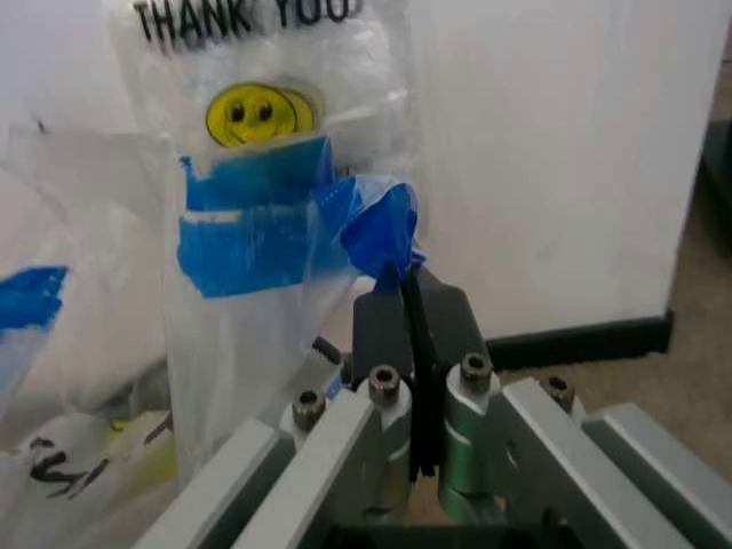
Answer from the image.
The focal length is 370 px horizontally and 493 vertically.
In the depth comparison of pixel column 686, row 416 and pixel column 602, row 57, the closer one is pixel column 602, row 57.
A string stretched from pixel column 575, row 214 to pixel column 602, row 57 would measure 14 cm.
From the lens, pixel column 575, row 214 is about 49 cm away.
